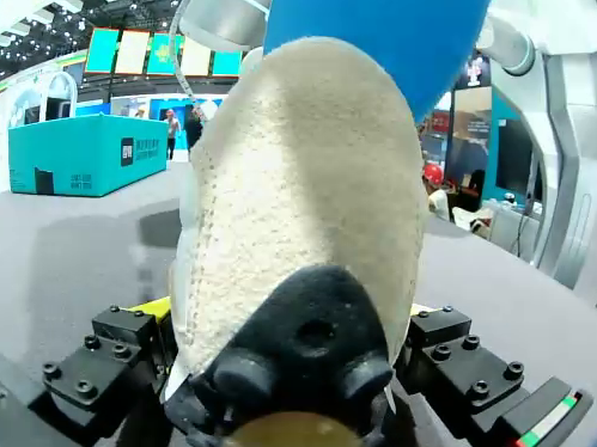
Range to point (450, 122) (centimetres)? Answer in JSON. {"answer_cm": 395.0}
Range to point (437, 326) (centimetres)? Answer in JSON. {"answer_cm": 6.8}
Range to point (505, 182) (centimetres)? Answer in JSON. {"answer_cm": 96.2}
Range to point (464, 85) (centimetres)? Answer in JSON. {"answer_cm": 346.6}
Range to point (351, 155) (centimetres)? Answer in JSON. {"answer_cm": 5.1}
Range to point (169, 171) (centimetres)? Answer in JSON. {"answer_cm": 62.9}
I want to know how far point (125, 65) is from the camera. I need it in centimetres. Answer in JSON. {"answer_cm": 420.0}
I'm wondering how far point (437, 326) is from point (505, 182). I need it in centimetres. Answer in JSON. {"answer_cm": 137.2}
